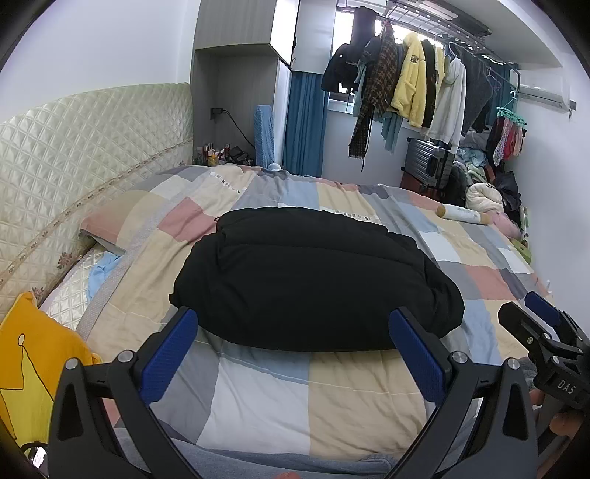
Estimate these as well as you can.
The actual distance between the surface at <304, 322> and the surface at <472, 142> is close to 2386 millimetres.
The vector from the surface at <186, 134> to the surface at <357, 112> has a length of 1247 millimetres.
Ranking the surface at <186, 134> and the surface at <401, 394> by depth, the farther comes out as the surface at <186, 134>.
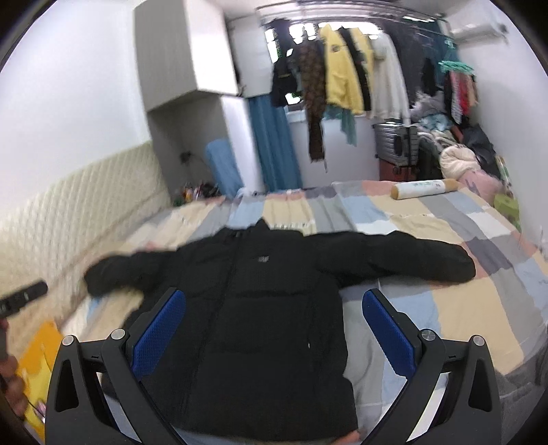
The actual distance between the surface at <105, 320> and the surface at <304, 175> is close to 2342 millimetres.
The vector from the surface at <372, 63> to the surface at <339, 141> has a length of 1133 millimetres.
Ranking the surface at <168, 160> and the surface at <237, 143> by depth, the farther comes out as the surface at <237, 143>.
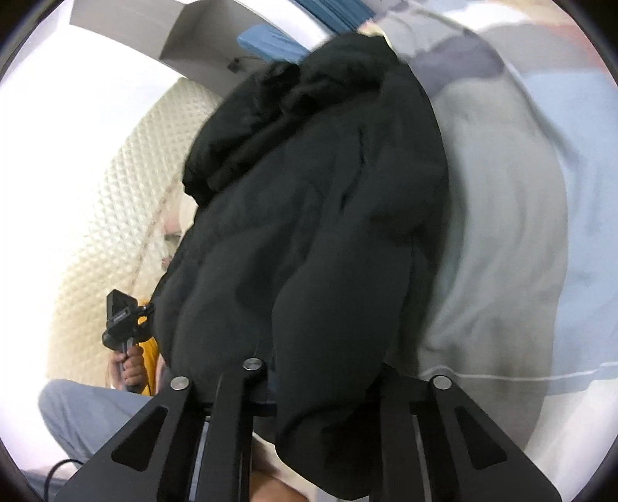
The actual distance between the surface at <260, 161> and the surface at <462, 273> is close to 301 millimetres.
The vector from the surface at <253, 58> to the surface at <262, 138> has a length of 1423 millimetres.
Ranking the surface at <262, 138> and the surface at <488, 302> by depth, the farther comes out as the surface at <262, 138>.
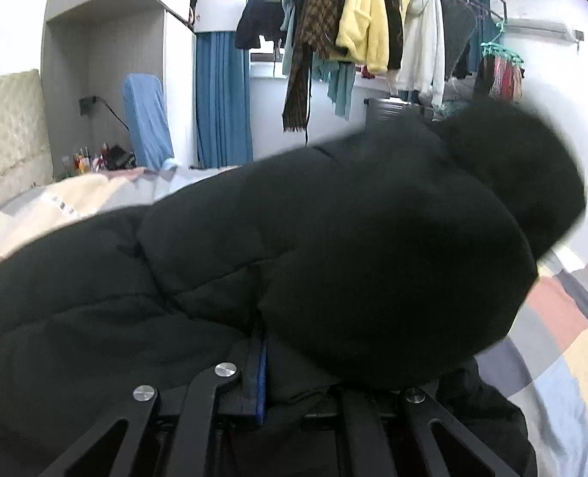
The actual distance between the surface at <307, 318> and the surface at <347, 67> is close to 1675 millimetres.
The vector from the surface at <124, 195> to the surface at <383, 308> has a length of 677 millimetres.
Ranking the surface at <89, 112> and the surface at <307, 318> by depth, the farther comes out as the surface at <89, 112>.
